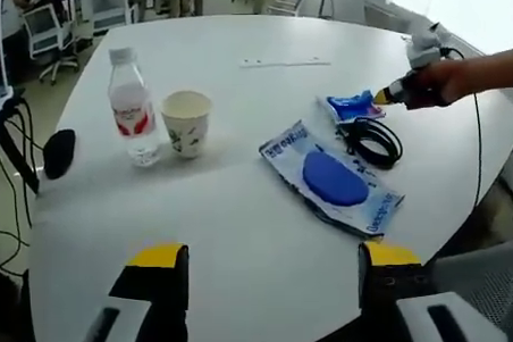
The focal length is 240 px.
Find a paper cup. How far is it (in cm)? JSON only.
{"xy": [186, 122], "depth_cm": 28.9}
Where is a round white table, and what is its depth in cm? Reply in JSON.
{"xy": [244, 244], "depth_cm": 25.9}
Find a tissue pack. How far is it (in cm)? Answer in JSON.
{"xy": [353, 106], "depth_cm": 47.7}
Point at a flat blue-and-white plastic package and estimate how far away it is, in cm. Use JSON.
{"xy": [333, 181], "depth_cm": 33.3}
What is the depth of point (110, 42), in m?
0.671
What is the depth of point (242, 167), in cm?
34.7
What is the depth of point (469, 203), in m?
0.341
